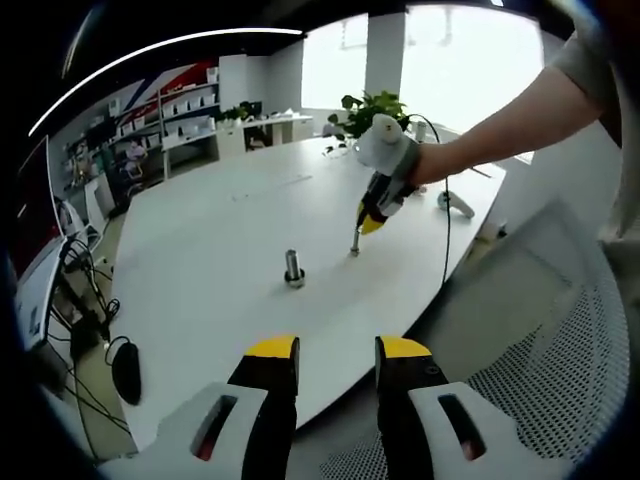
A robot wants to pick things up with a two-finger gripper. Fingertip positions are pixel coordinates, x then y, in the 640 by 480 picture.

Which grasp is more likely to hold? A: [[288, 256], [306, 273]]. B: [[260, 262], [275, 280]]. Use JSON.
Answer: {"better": "A", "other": "misses"}

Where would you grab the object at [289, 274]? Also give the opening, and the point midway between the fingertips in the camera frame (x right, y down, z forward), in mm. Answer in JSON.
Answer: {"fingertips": [[283, 270], [304, 264]], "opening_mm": 37, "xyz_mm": [-67, 40, 341]}

